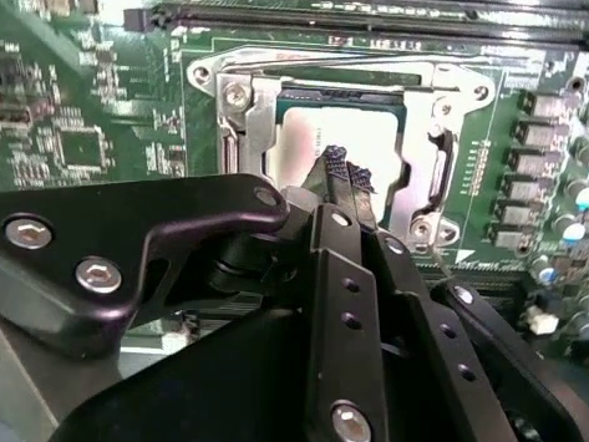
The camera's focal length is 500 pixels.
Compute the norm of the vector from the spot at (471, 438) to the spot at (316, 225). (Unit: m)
They're about 0.058 m apart.
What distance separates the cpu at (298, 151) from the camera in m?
Depth: 0.170 m.
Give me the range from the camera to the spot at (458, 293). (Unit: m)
Maybe 0.117 m.
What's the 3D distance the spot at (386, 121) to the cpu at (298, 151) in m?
approx 0.031 m
